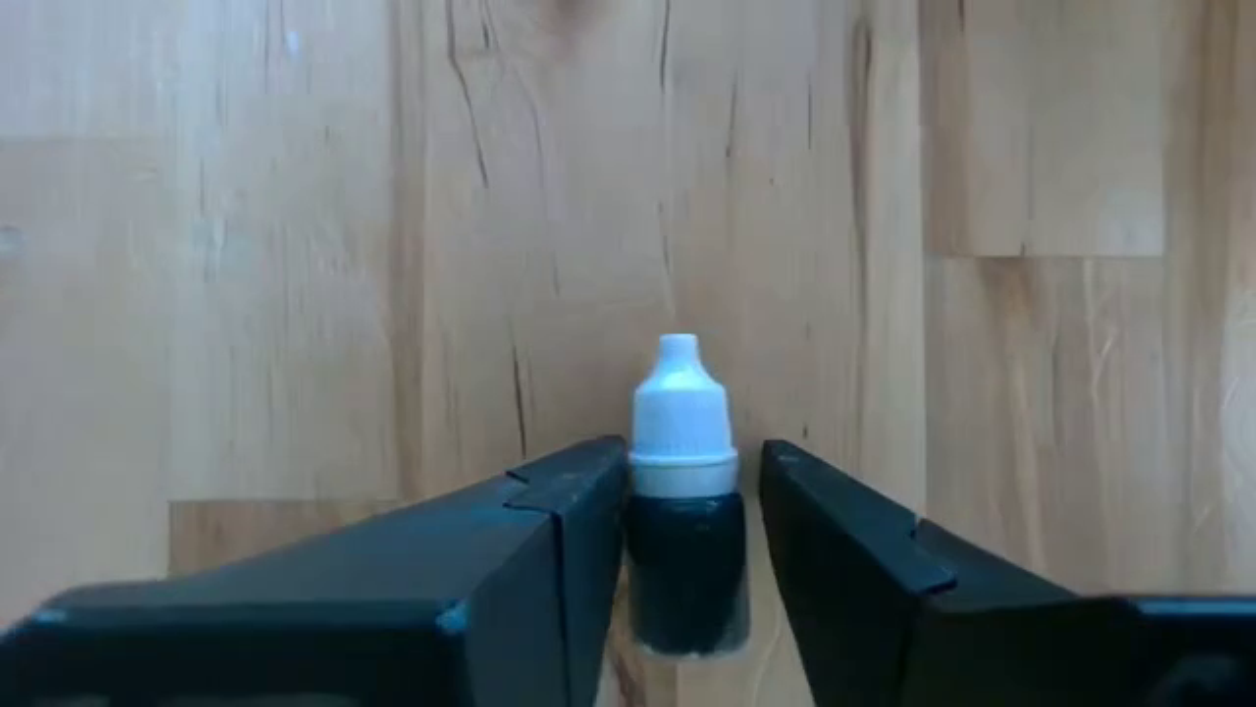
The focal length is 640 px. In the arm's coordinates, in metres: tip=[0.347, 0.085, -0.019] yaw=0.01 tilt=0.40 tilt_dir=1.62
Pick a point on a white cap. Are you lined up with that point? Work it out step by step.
White cap: at (683, 489)
Where the gripper would land: (699, 462)
Error right in the picture ~ -0.004 m
Error up in the picture ~ -0.001 m
Picture right, in the arm's axes = (cos(yaw), sin(yaw)) = (cos(0.01), sin(0.01)) = (1.000, 0.010)
Picture up, in the arm's axes = (-sin(yaw), cos(yaw)) = (-0.010, 1.000)
Move = error right * picture right + error up * picture up = -0.004 * (1.000, 0.010) + (-0.001) * (-0.010, 1.000) = (-0.004, -0.001) m
Goal = tip + move = (0.347, 0.085) + (-0.004, -0.001) = (0.343, 0.084) m
Distance to move = sqrt((-0.004)**2 + (-0.001)**2) = 0.004 m
Lined up (within 0.02 m)? 0.004 < 0.02, so yes
